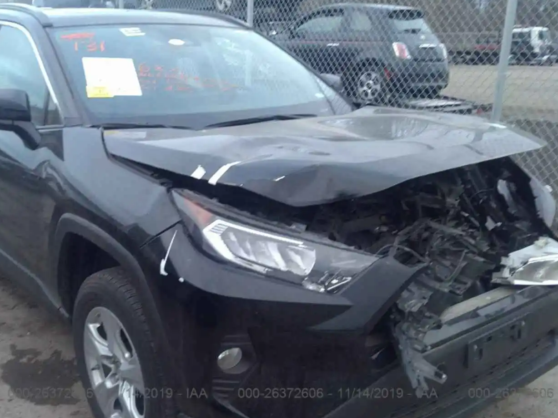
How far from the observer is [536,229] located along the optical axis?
10.2 ft

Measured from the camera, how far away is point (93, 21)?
368cm

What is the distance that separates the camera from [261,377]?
7.26 feet

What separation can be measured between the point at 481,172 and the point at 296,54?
5077mm

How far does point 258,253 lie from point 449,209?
997mm

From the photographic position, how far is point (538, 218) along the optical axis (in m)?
3.15

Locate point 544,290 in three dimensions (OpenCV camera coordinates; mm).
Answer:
(1088, 337, 2913)

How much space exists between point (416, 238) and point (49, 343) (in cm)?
236

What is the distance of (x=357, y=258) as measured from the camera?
2172 millimetres

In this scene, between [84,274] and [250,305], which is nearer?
[250,305]

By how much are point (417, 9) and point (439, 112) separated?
3317 mm

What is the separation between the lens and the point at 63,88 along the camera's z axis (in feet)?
10.5

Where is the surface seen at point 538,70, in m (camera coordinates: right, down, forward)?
(2.00, -1.07, 5.50)

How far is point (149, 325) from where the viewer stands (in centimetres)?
242

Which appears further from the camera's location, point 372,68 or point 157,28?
point 372,68

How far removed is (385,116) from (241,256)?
157 cm

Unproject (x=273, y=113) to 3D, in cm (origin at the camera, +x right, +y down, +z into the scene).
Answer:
(-3, -50, 362)

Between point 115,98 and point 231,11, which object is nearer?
point 115,98

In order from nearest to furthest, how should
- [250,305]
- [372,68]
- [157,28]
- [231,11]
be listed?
1. [250,305]
2. [157,28]
3. [372,68]
4. [231,11]

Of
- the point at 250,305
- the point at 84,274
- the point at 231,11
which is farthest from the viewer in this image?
the point at 231,11

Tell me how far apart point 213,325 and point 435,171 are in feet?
3.11

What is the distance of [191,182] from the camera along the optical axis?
8.10 feet

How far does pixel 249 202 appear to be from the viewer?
7.98 ft
